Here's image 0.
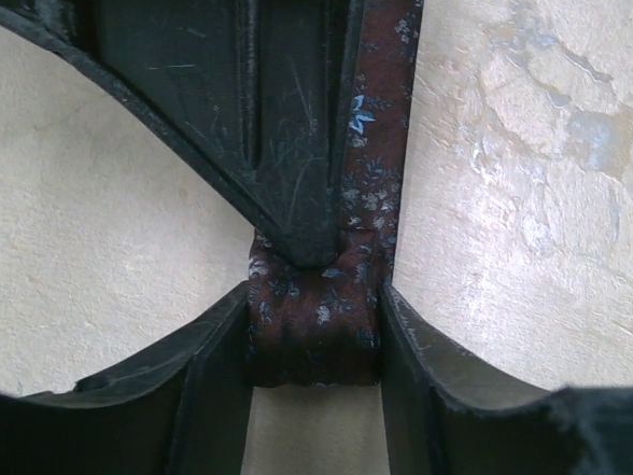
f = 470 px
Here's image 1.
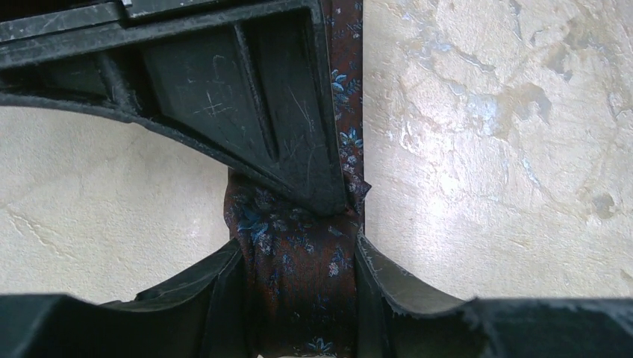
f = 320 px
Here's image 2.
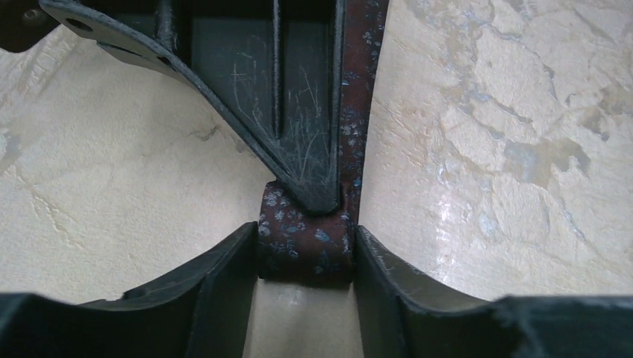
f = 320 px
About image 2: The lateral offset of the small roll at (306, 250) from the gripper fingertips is 0.2cm right.
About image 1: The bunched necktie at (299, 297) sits 4.0cm from the gripper's fingertips.
